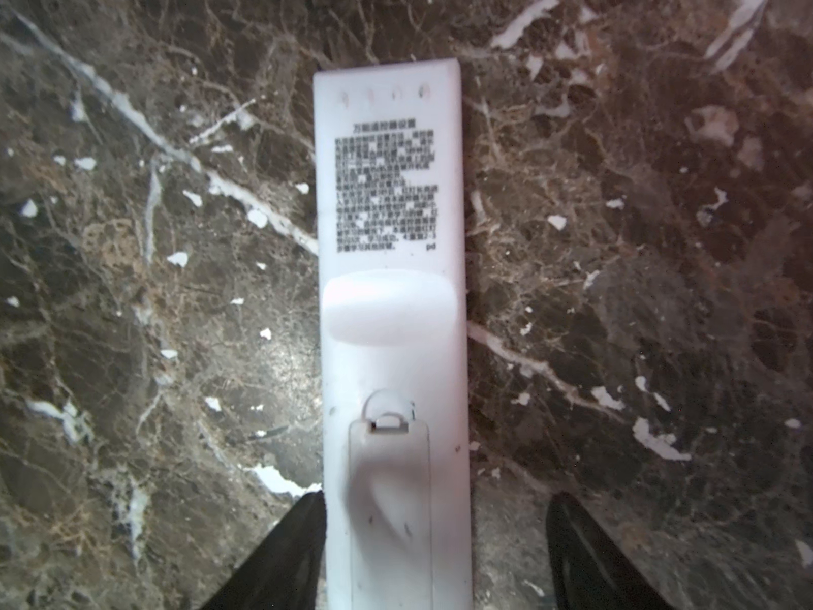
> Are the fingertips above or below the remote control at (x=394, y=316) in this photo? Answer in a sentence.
In the photo, the fingertips are below the remote control at (x=394, y=316).
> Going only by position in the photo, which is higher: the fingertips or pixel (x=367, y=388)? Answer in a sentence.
In the photo, pixel (x=367, y=388) appears higher than the fingertips.
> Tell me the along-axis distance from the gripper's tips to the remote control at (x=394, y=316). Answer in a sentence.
Looking down the gripper's axis, the fingertips are behind the remote control at (x=394, y=316) by 3.4 cm.
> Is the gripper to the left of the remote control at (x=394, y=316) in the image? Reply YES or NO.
NO
